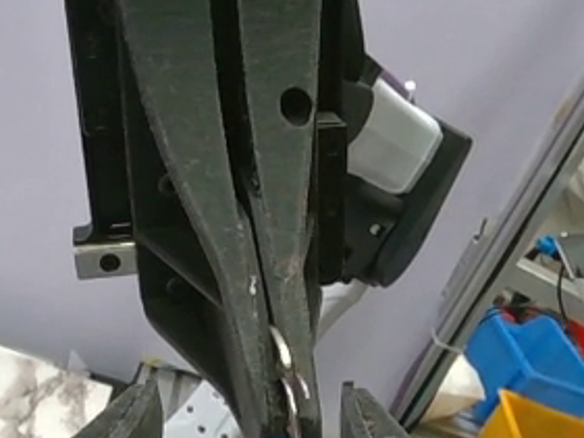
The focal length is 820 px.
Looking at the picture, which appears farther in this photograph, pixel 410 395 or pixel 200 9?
pixel 410 395

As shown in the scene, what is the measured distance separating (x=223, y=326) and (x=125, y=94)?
63 millimetres

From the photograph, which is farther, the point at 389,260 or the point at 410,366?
the point at 410,366

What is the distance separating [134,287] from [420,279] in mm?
312

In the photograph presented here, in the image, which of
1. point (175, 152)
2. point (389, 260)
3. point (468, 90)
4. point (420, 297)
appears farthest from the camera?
point (420, 297)

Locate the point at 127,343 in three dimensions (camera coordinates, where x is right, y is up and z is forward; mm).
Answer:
(-189, -144, 924)

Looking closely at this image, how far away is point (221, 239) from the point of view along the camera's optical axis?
181 millimetres

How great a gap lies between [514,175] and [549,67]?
0.110 metres

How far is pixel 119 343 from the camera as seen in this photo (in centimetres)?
92.0

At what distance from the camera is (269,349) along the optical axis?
0.172 m

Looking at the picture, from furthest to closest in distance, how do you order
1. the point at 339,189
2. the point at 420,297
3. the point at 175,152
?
the point at 420,297 > the point at 339,189 > the point at 175,152

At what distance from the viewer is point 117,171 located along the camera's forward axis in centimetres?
22.3

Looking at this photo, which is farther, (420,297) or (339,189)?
(420,297)

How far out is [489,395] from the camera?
3.595 feet

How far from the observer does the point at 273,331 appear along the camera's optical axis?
0.174 m

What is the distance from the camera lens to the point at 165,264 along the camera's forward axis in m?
0.222

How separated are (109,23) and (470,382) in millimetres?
952

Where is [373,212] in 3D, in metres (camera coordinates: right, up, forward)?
(0.056, 0.003, 0.575)

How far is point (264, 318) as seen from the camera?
17.6 centimetres

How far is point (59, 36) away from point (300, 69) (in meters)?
0.638

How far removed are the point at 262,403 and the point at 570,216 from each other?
1354 mm

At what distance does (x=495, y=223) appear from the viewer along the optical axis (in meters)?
0.841

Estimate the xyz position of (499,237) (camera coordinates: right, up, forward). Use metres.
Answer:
(0.213, -0.020, 0.839)
